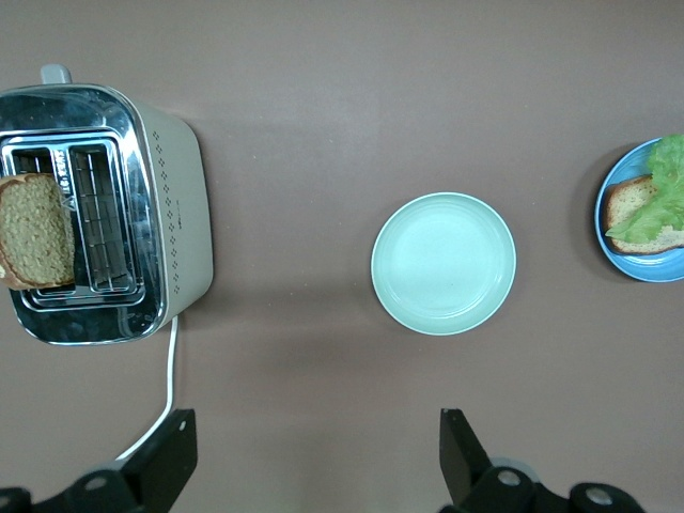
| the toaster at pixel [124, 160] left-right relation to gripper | left |
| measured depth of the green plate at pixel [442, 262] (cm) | 58.1 |
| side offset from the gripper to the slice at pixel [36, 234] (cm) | 27.6 left |
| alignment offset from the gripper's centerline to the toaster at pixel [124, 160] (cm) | 19.5 left, 13.6 up |
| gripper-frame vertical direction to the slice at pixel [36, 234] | up |
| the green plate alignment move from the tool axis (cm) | 14.6 right, 2.4 up |
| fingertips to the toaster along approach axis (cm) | 23.0 |
